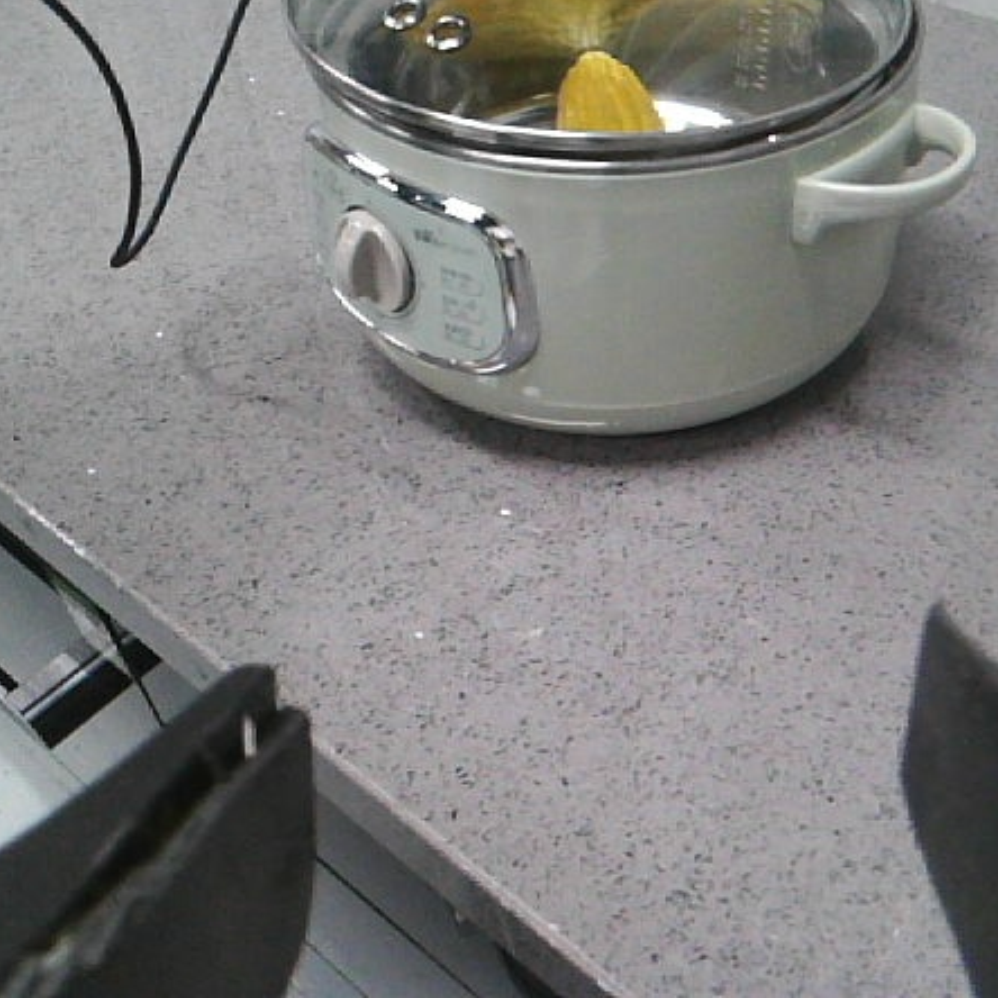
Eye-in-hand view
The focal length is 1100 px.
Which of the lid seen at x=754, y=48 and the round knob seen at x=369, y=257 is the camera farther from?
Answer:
the lid
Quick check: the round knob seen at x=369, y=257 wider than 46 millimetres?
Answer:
no
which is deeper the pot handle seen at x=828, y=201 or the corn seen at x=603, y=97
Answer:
the corn
